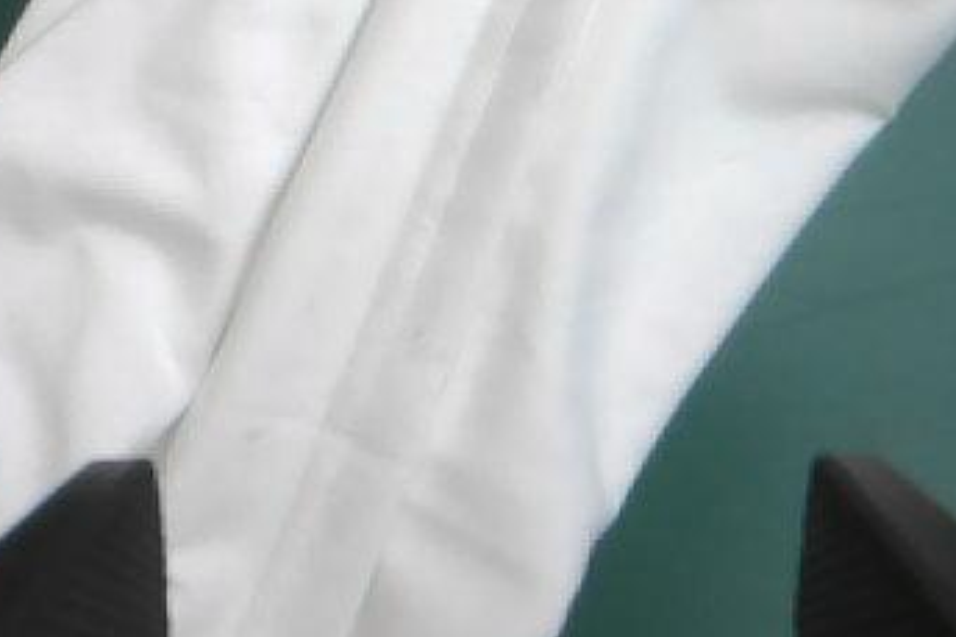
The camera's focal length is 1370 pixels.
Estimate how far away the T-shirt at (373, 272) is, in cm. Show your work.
Real size: about 16.8 cm
Edge pixels: (11, 38), (646, 449)
Size in pixels = sqrt((646 - 11)^2 + (449 - 38)^2) = 756 px
Distance = focal length * real size / size in pixels = 1370 * 16.8 / 756 = 30.4 cm
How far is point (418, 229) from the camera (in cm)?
29.1
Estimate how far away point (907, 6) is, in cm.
28.6
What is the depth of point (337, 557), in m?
0.280
